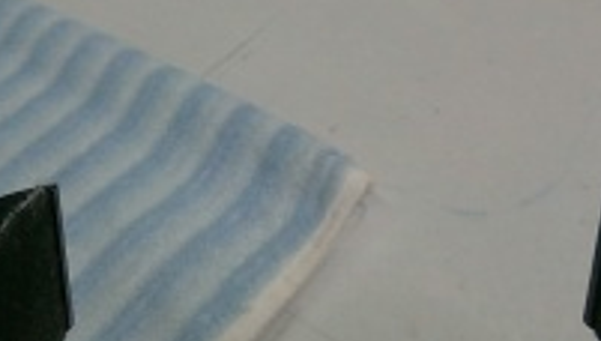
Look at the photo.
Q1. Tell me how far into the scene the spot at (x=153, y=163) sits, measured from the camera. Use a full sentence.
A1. The camera depth at the spot at (x=153, y=163) is 22.8 centimeters.

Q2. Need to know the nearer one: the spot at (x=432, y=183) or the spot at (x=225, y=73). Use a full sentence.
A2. Of the spot at (x=432, y=183) and the spot at (x=225, y=73), the lower depth value goes to the spot at (x=432, y=183).

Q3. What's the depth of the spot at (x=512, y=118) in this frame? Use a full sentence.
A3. The spot at (x=512, y=118) is at a depth of 24.5 centimeters.

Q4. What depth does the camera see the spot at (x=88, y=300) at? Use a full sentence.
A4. The spot at (x=88, y=300) sits 18.8 centimeters from the camera.

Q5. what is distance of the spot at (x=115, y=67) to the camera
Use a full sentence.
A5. Relative to the camera, the spot at (x=115, y=67) sits at a depth of 26.5 centimeters.

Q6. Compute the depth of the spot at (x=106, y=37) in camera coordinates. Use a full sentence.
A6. From where the picture was taken, the spot at (x=106, y=37) is about 27.9 centimeters away.

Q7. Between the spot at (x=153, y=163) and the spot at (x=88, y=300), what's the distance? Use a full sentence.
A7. As the crow flies, the spot at (x=153, y=163) to the spot at (x=88, y=300) is 5.8 centimeters.

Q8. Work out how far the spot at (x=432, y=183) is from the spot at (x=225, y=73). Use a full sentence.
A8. The distance separating the spot at (x=432, y=183) and the spot at (x=225, y=73) is roughly 9.5 centimeters.

